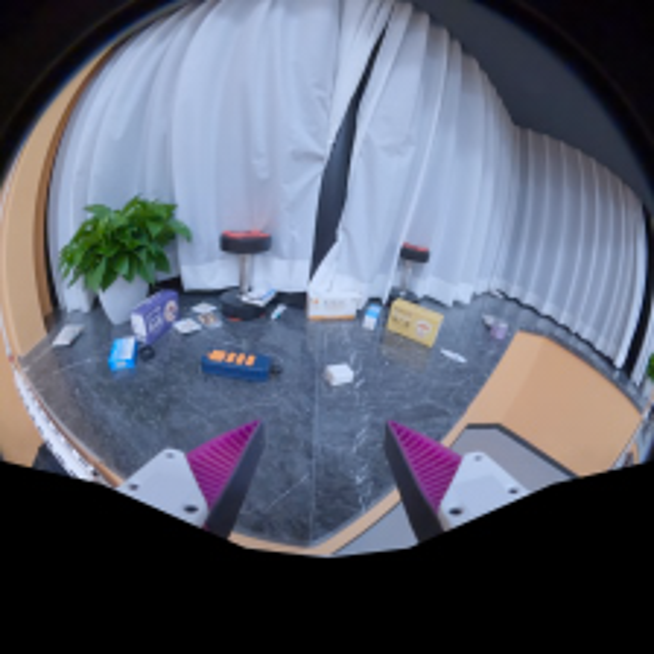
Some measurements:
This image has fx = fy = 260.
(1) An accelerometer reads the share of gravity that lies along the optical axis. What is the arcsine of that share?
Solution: 27 degrees
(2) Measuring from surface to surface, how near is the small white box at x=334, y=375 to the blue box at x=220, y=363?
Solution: 12.7cm
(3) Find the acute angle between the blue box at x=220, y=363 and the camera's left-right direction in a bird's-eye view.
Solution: 3 degrees
